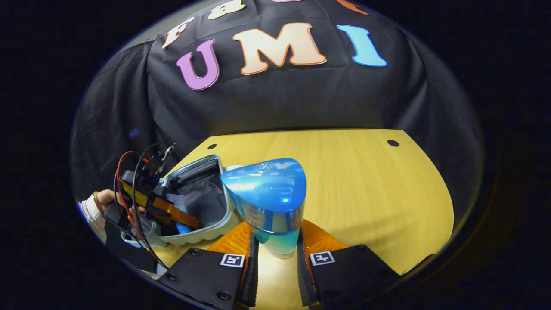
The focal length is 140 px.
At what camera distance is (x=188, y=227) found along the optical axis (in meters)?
0.238

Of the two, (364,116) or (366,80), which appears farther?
(364,116)

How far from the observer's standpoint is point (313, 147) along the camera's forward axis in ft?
1.671

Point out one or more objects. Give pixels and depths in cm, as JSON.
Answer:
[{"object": "suitcase", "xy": [202, 235], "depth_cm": 20.7}, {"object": "yellow wooden table", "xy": [365, 193], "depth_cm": 28.3}, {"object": "glossy blue bottle", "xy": [268, 193], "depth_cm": 7.0}]

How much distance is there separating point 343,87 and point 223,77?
1.826 feet

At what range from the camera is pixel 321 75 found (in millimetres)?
456

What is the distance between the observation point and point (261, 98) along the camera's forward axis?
1.907 ft

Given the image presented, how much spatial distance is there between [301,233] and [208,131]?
853 mm

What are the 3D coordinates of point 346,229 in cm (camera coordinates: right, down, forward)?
(14.4, 16.1, 22.3)

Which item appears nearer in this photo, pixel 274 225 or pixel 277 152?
pixel 274 225

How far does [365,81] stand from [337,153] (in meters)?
0.405

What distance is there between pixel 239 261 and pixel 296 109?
628mm

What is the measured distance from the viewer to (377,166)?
1.142ft

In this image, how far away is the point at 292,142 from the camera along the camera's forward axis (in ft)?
1.854

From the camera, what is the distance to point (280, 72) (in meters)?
0.483

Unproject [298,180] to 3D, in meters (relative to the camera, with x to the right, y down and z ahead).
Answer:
(0.013, 0.013, 0.077)

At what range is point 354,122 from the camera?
555mm

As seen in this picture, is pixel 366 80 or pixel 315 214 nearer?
pixel 315 214
